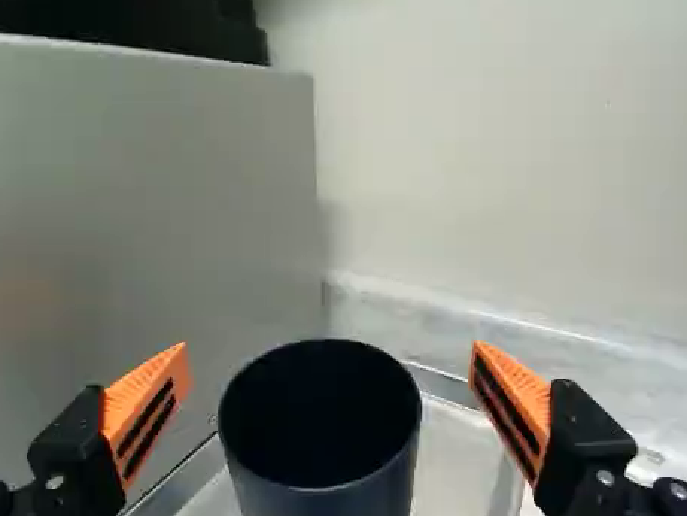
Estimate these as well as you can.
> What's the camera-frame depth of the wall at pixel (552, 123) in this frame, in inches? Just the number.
12.7
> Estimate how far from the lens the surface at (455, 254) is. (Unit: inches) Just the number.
15.6
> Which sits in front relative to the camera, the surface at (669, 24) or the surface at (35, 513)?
surface at (35, 513)
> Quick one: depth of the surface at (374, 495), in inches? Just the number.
4.8
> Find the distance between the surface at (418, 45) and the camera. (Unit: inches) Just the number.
14.0
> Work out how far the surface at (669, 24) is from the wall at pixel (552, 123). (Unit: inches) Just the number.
3.7
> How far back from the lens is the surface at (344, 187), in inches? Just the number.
17.3
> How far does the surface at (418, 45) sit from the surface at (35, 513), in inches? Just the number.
16.3
